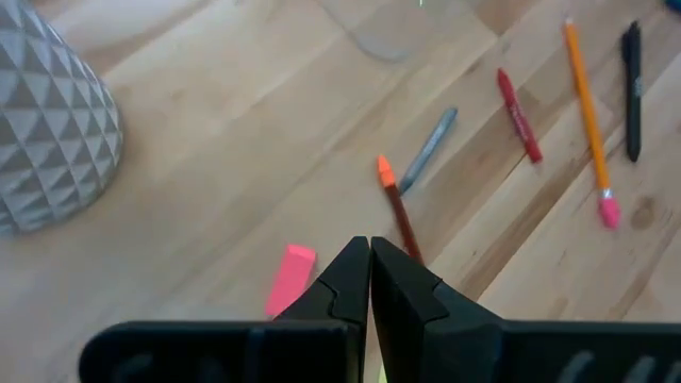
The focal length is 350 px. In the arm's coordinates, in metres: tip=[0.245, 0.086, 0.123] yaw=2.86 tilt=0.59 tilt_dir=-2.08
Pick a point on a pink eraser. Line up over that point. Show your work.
Pink eraser: at (289, 279)
Going straight down, the gripper lands at: (328, 266)
Error right in the image ≈ -0.028 m
Error up in the image ≈ -0.009 m
Image right, in the arm's axes = (cos(yaw), sin(yaw)) = (cos(2.86), sin(2.86)) = (-0.961, 0.278)
Image up, in the arm's axes = (-sin(yaw), cos(yaw)) = (-0.278, -0.961)
Move = error right × image right + error up × image up = -0.028 × (-0.961, 0.278) + (-0.009) × (-0.278, -0.961) = (0.029, 0.001) m
Target = tip + move = (0.245, 0.086) + (0.029, 0.001) = (0.274, 0.087) m
Length of the move = √(0.029² + 0.001²) = 0.029 m
Lined up already (within 0.02 m)? 0.029 ≥ 0.02, so no
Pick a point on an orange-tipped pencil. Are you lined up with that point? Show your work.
Orange-tipped pencil: at (399, 207)
Going straight down, the gripper lands at: (328, 266)
Error right in the image ≈ 0.052 m
Error up in the image ≈ 0.042 m
Image right, in the arm's axes = (cos(yaw), sin(yaw)) = (cos(2.86), sin(2.86)) = (-0.961, 0.278)
Image up, in the arm's axes = (-sin(yaw), cos(yaw)) = (-0.278, -0.961)
Move = error right × image right + error up × image up = 0.052 × (-0.961, 0.278) + 0.042 × (-0.278, -0.961) = (-0.062, -0.026) m
Target = tip + move = (0.245, 0.086) + (-0.062, -0.026) = (0.183, 0.060) m
Length of the move = √((-0.062)² + (-0.026)²) = 0.067 m
Lined up (within 0.02 m)? 0.067 ≥ 0.02, so no
